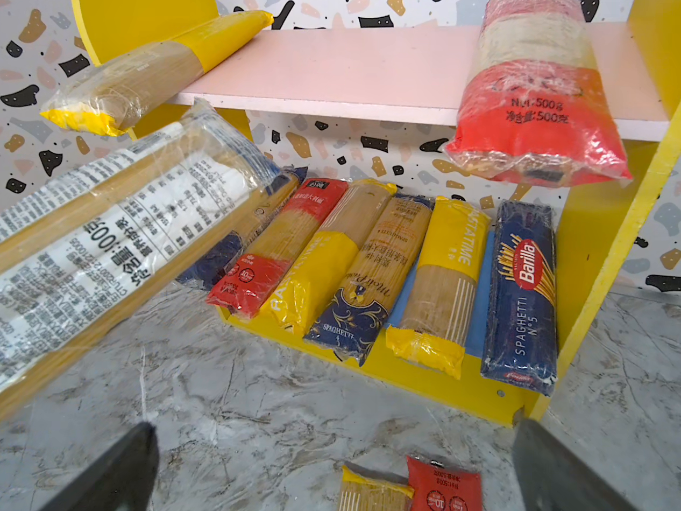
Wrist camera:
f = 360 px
Input: Does the red-ended pack near x=536, y=129 fall short of being as far from the camera as the Barilla pack near x=518, y=362? Format: JSON
Output: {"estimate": "yes"}
Input: Scrolling through this picture from its upper end, which of the red-ended pack near x=536, y=129 or the Barilla pack near x=518, y=362 do you come across first? Format: JSON
Output: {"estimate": "the red-ended pack"}
Input: If the goal is to get the Barilla pack near x=518, y=362 farther from the photo's vertical midline, should I tap its right or left side? Format: JSON
Output: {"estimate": "left"}
Input: Which image half, left or right, should the arm drop a lid in so it shares a side with the Barilla pack near x=518, y=362? Format: JSON
Output: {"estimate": "right"}
